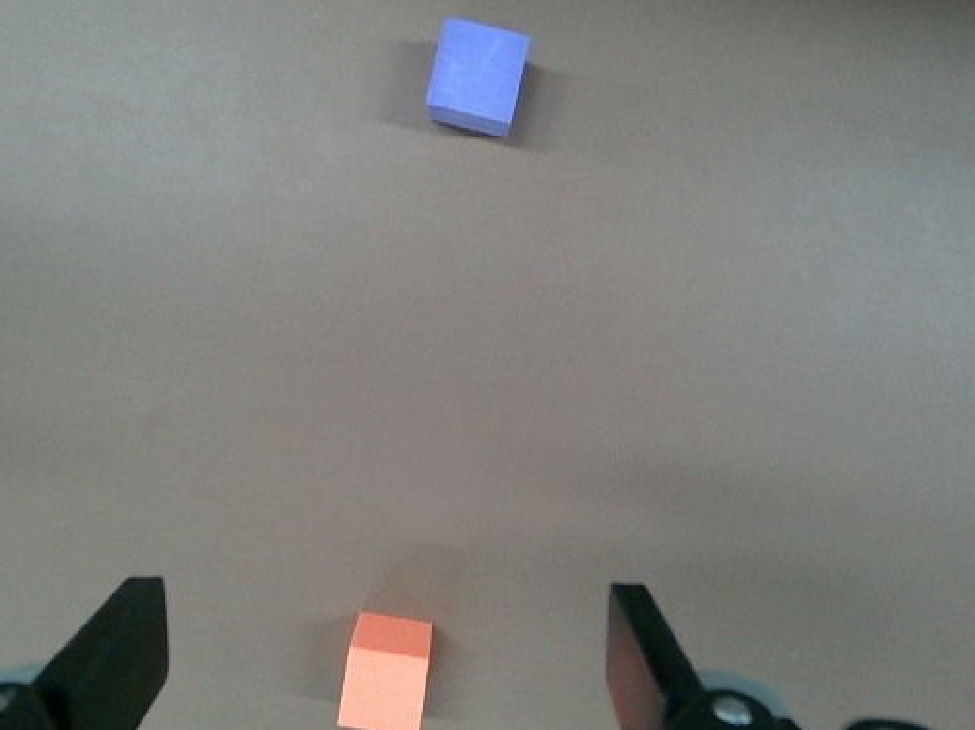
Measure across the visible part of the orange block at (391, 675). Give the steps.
Real span ≈ 6.0 cm
Edge pixels: (345, 668), (425, 680)
Span in pixels = √((425 − 345)² + (680 − 668)²) = 81 px
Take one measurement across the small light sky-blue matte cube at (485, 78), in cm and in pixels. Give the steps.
Real span ≈ 5.8 cm
Edge pixels: (435, 68), (518, 86)
Span in pixels = √((518 − 435)² + (86 − 68)²) = 85 px
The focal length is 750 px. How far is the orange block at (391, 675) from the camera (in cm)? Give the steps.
Distance = focal length × real span / span in pixels = 750 × 6.0 / 81 = 55.6 cm
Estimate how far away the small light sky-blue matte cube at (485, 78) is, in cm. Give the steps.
Distance = focal length × real span / span in pixels = 750 × 5.8 / 85 = 51.2 cm
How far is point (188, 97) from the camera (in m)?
0.569
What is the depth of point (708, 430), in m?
0.588
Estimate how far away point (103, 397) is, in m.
0.592
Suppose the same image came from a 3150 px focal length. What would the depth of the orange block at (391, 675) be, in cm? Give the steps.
Distance = focal length × real span / span in pixels = 3150 × 6.0 / 81 = 233.3 cm
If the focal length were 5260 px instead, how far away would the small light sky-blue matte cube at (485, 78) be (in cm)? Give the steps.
Distance = focal length × real span / span in pixels = 5260 × 5.8 / 85 = 358.9 cm
